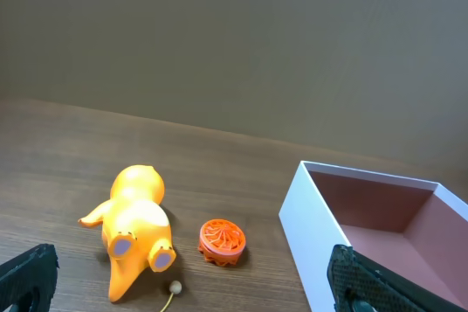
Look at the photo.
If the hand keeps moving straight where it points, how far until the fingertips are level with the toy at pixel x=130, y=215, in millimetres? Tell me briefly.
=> About 133 millimeters, forward only.
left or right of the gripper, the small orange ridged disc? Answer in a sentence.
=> The answer is right.
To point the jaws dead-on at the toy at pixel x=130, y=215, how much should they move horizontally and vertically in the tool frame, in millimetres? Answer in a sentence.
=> Move the gripper 56 millimeters to the left and 84 millimeters down.
